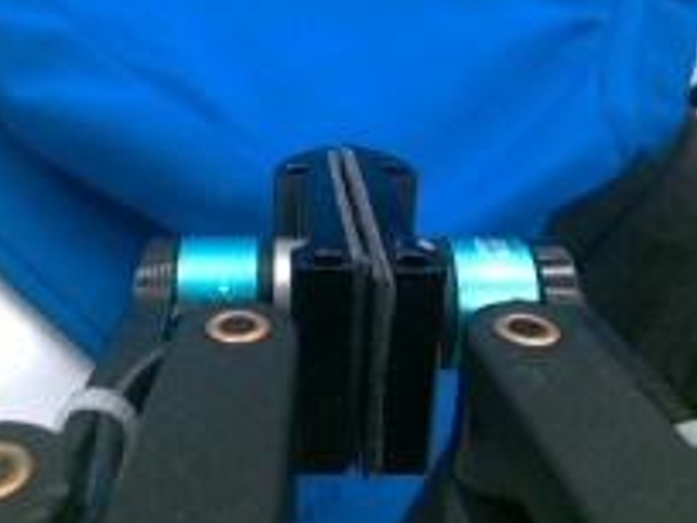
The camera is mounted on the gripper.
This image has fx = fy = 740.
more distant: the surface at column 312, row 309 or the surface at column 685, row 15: The surface at column 685, row 15.
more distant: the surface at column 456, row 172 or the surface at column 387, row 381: The surface at column 456, row 172.
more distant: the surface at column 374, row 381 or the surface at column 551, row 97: The surface at column 551, row 97.
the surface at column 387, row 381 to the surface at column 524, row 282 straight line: 20 mm.
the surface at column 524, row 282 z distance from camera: 92 mm.
